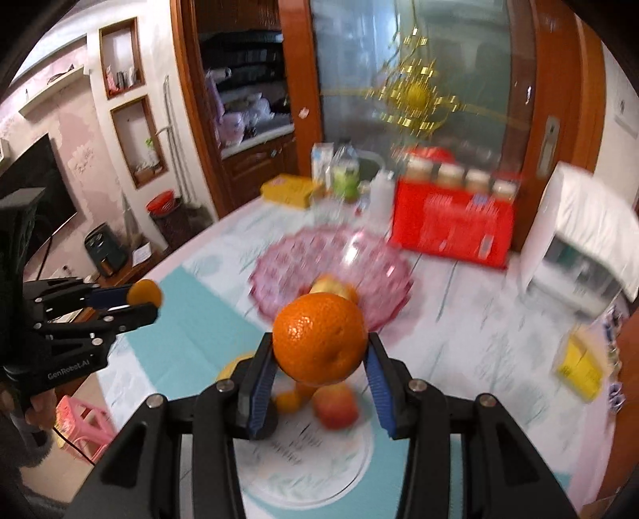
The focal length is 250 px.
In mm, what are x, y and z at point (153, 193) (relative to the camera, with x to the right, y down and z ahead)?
(-1162, -566, 1335)

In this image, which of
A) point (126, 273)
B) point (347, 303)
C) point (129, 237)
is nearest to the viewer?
point (347, 303)

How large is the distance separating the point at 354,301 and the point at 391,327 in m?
0.081

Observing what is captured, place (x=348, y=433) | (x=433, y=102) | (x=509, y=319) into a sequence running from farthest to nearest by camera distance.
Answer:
(x=433, y=102) > (x=509, y=319) > (x=348, y=433)

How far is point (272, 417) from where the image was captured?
276 millimetres

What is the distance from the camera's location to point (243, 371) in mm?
88

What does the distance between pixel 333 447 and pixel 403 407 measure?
0.919ft

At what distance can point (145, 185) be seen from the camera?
1271 mm

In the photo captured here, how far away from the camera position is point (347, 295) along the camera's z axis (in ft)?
1.262

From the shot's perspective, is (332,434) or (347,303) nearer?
(347,303)

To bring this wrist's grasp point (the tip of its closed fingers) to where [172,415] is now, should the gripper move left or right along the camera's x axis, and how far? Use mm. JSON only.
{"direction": "left", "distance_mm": 50}

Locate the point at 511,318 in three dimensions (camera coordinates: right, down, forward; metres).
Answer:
(0.383, 0.087, 0.374)

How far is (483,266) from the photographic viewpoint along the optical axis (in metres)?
0.480

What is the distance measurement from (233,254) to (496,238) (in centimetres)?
61.1

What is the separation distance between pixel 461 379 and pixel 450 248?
27.5 centimetres

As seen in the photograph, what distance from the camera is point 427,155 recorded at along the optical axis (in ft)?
1.453

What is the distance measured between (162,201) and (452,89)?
59.56 inches

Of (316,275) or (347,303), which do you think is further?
(316,275)

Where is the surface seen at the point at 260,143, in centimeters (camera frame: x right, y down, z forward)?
(-41.3, -90.1, 147.3)

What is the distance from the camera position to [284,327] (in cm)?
10.2

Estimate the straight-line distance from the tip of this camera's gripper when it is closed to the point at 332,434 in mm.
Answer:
240

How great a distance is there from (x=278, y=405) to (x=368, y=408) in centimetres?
12.6

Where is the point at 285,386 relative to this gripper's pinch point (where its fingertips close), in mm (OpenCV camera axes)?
(-55, 133, 212)

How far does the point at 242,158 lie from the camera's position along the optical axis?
55.65 inches

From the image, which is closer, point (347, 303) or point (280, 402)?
point (347, 303)

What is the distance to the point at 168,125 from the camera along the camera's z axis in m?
1.058

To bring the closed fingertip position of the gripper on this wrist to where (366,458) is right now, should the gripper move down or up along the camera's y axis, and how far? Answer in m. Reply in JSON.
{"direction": "down", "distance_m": 0.209}
